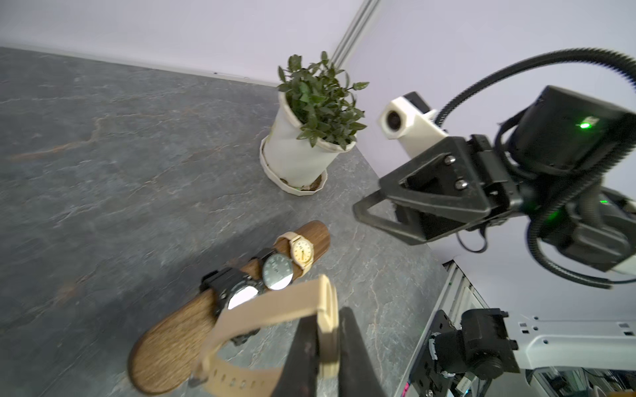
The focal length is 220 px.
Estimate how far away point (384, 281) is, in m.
0.48
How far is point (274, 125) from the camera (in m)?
0.43
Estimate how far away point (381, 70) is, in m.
0.71
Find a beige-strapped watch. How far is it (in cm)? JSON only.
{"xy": [310, 298], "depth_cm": 8.3}
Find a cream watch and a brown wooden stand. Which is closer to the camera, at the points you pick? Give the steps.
Cream watch: pixel (301, 247), depth ≈ 29.5 cm
Brown wooden stand: pixel (164, 353), depth ≈ 18.1 cm
Comparison: 18.1 < 29.5
Answer: brown wooden stand
